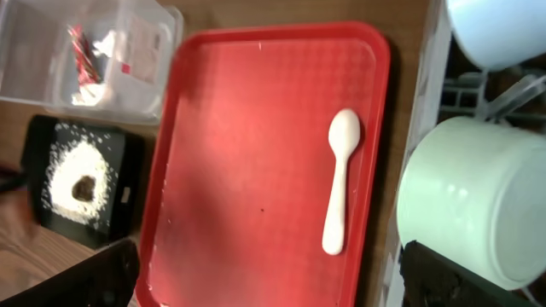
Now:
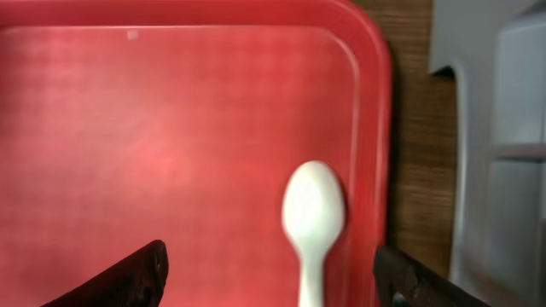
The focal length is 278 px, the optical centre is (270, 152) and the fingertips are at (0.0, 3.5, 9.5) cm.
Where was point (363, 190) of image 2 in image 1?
[372, 121]
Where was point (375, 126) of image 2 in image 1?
[379, 89]
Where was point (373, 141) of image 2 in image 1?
[378, 96]
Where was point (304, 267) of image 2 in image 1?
[337, 162]
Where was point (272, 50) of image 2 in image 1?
[331, 52]
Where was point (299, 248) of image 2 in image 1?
[335, 153]
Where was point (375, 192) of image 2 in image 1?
[376, 121]
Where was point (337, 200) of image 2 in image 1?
[356, 127]
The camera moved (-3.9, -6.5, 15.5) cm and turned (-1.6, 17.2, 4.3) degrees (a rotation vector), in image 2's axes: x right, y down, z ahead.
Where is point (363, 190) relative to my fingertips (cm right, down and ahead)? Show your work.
Same point in image 1: (372, 121)
Lens distortion: small
Without the rotation = (372, 121) rotated by (1.6, -17.2, -4.3) degrees = (282, 111)
Disparity in x = 282 - 363 = -81 px
Pixels from centre = 282 - 270 = 12 px
Depth = (focal length × move right - pixels from centre × move ahead) / disparity = (278 × (-3.9) - 12 × 15.5) / (-81) = (-1084.2 - 186) / (-81) = -1270.2 / (-81) = 15.7 cm
Right of the camera = (x - centre x) × depth / focal length = (363 - 270) × 15.7 / 278 = 5.3 cm
Down from the camera = (y - centre y) × depth / focal length = (190 - 152) × 15.7 / 278 = 2.1 cm
Offset = (right, down, depth) - fingertips = (5.3, 2.1, 15.7) - (0.0, 3.5, 9.5) = (5.3, -1.4, 6.2) cm
Would the fingertips close on that exact spot? no
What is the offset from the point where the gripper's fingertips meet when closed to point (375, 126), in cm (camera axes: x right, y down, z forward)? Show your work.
Same point in image 1: (379, 89)
Lens distortion: small
Without the rotation = (379, 89) rotated by (1.6, -17.2, -4.3) degrees = (286, 81)
Disparity in x = 286 - 375 = -89 px
Pixels from centre = 286 - 270 = 16 px
Depth = (focal length × move right - pixels from centre × move ahead) / disparity = (278 × (-3.9) - 16 × 15.5) / (-89) = (-1084.2 - 248) / (-89) = -1332.2 / (-89) = 15.0 cm
Right of the camera = (x - centre x) × depth / focal length = (375 - 270) × 15.0 / 278 = 5.7 cm
Down from the camera = (y - centre y) × depth / focal length = (126 - 152) × 15.0 / 278 = -1.4 cm
Offset = (right, down, depth) - fingertips = (5.7, -1.4, 15.0) - (0.0, 3.5, 9.5) = (5.7, -4.9, 5.5) cm
Would the fingertips close on that exact spot? no
